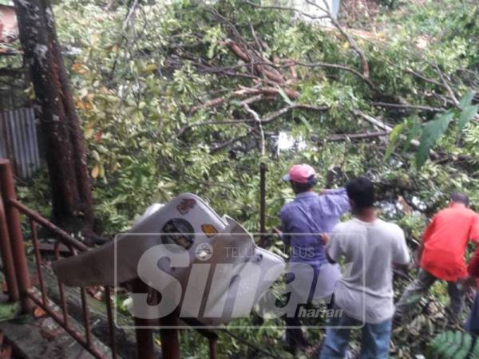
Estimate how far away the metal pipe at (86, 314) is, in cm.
227.7
